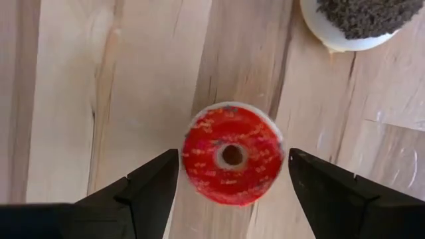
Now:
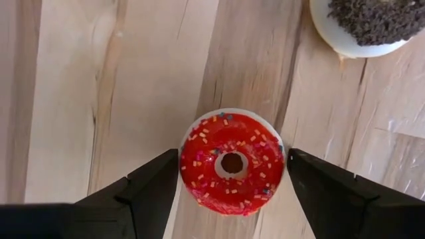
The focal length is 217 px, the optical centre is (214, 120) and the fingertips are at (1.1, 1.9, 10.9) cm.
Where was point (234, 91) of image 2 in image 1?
[229, 86]
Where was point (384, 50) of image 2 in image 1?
[371, 44]
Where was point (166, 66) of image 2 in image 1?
[162, 63]
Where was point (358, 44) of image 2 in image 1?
[346, 38]
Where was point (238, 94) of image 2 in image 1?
[233, 89]
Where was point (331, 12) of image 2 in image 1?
[319, 7]
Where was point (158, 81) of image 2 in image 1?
[155, 77]
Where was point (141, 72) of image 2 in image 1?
[138, 68]
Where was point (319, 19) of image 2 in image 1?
[309, 14]
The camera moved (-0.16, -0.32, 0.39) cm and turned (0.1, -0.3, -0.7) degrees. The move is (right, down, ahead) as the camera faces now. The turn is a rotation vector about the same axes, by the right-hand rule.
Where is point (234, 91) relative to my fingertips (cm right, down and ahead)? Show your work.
Match in image 1: (229, 86)
Lens distortion: small
Corrected for the turn = (229, 86) rotated by (-0.1, 0.3, 0.7) degrees = (231, 87)
Shift in y = 87 - 91 = -4 px, too small to triangulate
Estimated depth ≈ 11.4 cm
Right of the camera = (x - centre x) × depth / focal length = (234 - 214) × 11.4 / 217 = 1.1 cm
Down from the camera = (y - centre y) × depth / focal length = (91 - 120) × 11.4 / 217 = -1.5 cm
Offset = (right, down, depth) - fingertips = (1.1, -1.5, 11.4) - (1.1, 1.9, 10.9) = (0.0, -3.4, 0.5) cm
Between the fingers? no
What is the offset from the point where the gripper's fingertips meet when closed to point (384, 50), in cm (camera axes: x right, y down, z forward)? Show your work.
Match in image 1: (371, 44)
Lens distortion: small
Corrected for the turn = (371, 44) rotated by (-0.1, 0.3, 0.7) degrees = (374, 46)
Shift in x = 374 - 384 = -10 px
Pixels from centre = 374 - 214 = 160 px
Depth = (focal length × move right - pixels from centre × move ahead) / shift = (217 × (-0.16) - 160 × 0.39) / (-10) = (-34.72 - 62.4) / (-10) = -97.12 / (-10) = 9.7 cm
Right of the camera = (x - centre x) × depth / focal length = (384 - 214) × 9.7 / 217 = 7.6 cm
Down from the camera = (y - centre y) × depth / focal length = (50 - 120) × 9.7 / 217 = -3.1 cm
Offset = (right, down, depth) - fingertips = (7.6, -3.1, 9.7) - (1.1, 1.9, 10.9) = (6.5, -5.0, -1.2) cm
Between the fingers? no
